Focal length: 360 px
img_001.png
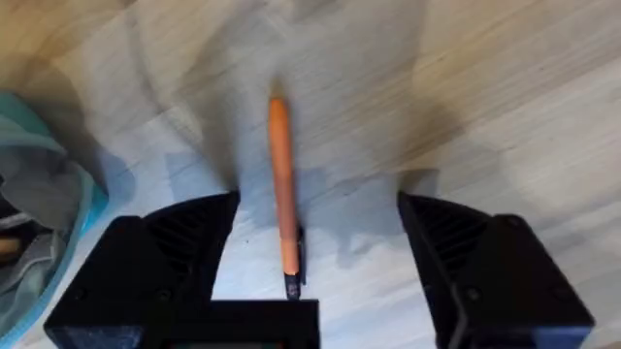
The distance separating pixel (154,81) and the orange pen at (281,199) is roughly 9.0 cm.
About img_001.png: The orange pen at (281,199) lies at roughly 20.2 cm from the camera.
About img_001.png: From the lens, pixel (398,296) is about 25.0 cm away.
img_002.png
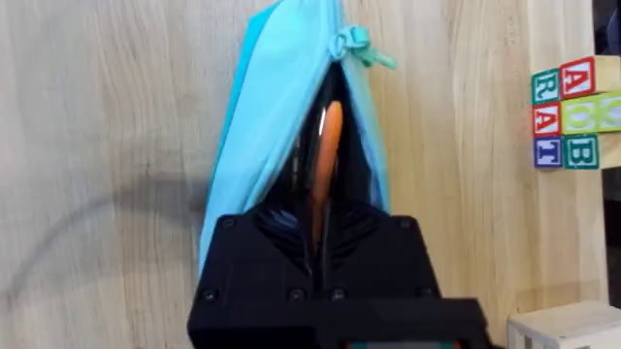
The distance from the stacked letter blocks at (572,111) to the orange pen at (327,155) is 24.5 cm.
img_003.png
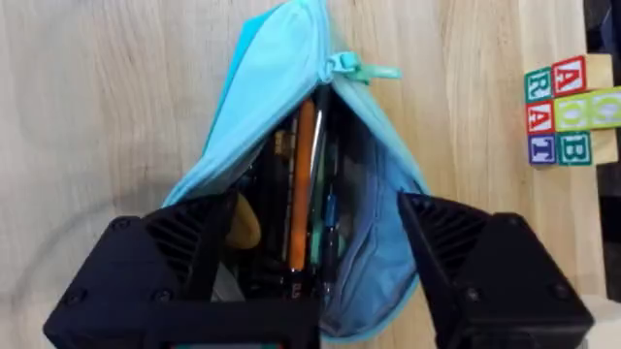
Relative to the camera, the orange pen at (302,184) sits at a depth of 22.8 cm.
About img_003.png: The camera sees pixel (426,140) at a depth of 31.1 cm.
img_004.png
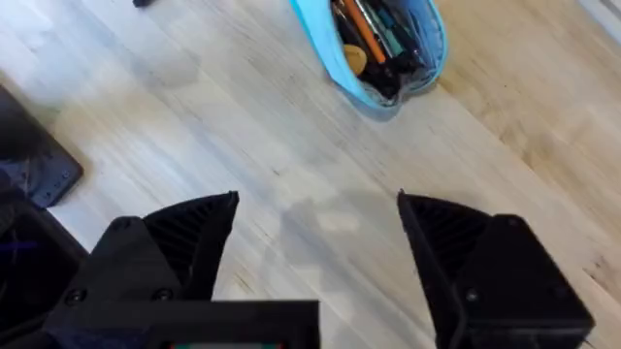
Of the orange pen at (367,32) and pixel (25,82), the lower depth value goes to the orange pen at (367,32).
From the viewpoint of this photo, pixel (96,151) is 45.2 cm away.
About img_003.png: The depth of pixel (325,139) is 23.5 cm.
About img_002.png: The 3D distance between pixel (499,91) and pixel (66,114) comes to 34.6 cm.
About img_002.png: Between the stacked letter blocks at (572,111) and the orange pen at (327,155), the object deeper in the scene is the stacked letter blocks.
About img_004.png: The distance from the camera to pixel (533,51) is 41.5 cm.
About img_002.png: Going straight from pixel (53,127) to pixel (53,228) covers 6.3 cm.
